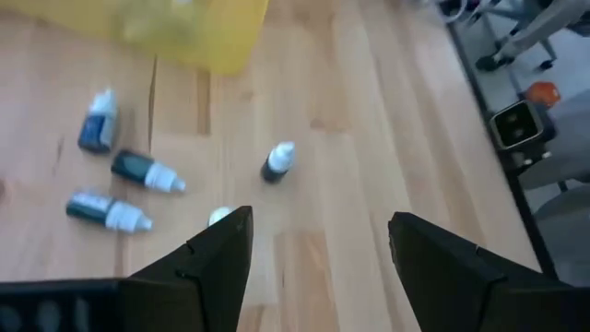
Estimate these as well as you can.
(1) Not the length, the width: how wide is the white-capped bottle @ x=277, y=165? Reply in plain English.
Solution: Approximately 1.7 centimeters.
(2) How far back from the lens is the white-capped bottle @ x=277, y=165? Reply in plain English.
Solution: The depth is 21.4 centimeters.
